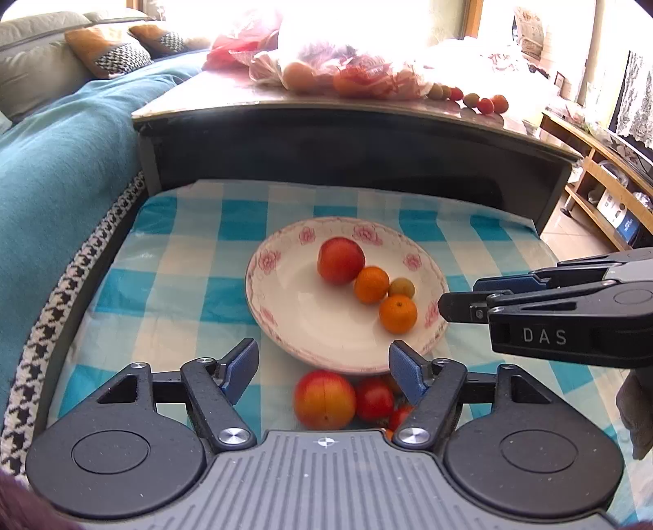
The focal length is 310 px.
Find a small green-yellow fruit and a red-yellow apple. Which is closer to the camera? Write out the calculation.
Small green-yellow fruit: pixel (401, 288), depth ≈ 27.7 cm
Red-yellow apple: pixel (325, 400), depth ≈ 18.6 cm
Comparison: 18.6 < 27.7
Answer: red-yellow apple
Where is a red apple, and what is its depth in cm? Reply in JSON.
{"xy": [341, 260], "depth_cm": 27.6}
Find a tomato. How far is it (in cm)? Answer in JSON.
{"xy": [374, 398], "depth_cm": 20.3}
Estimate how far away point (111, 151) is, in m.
0.280
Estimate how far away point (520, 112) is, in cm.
42.1
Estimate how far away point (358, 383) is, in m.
0.220
